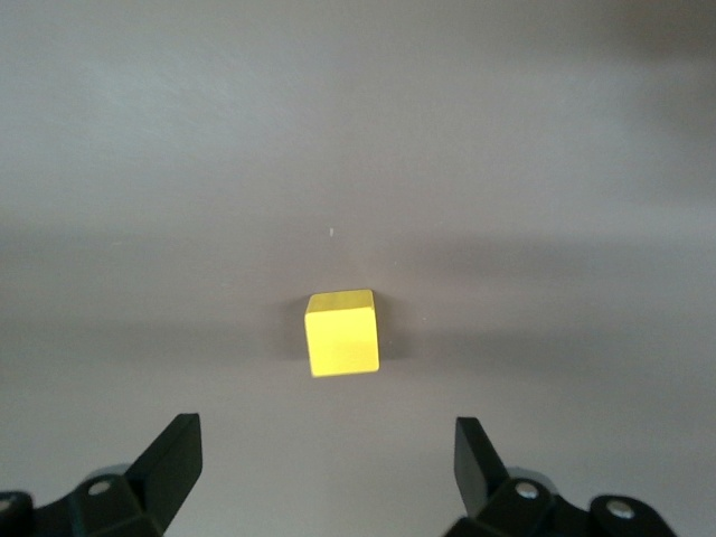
In the real scene, the yellow block at 344,331 and point 495,55 are separated by 22.4 cm, point to point.
Looking at point 165,492 and point 1,262, what sits nearer the lens is point 165,492.
The camera sees the yellow block at 344,331 at a depth of 31.0 cm.
The range from the camera to point 148,404 is 38.1 cm.
Point 437,160 lies at roughly 32.4 cm from the camera.
The depth of point 564,397 is 36.9 cm.
From the lens, point 495,55 is about 30.6 cm away.
The depth of point 252,30 is 30.6 cm.
